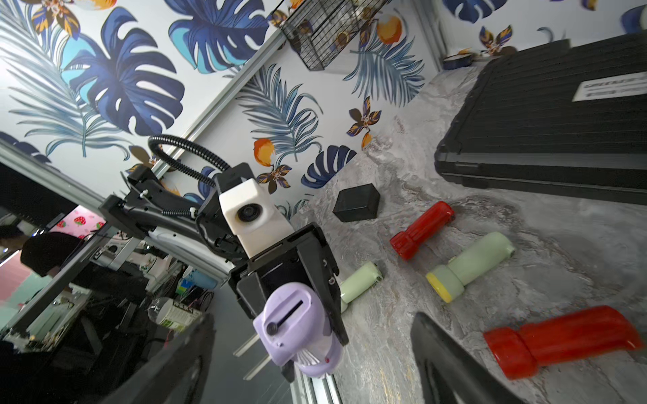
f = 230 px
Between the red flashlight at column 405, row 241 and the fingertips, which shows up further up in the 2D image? The red flashlight at column 405, row 241 is further up in the 2D image.
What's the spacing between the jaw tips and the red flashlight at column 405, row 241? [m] It measures 0.362 metres.
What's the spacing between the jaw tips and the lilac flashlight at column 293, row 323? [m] It measures 0.030 metres.
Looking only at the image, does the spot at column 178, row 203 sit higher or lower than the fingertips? In the image, the spot at column 178, row 203 appears higher than the fingertips.
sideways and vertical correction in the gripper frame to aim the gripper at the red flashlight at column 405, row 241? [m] Shift 0.166 metres right and 0.164 metres down.
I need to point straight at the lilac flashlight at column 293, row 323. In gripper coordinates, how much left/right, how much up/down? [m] Go 0.012 metres left and 0.022 metres down.
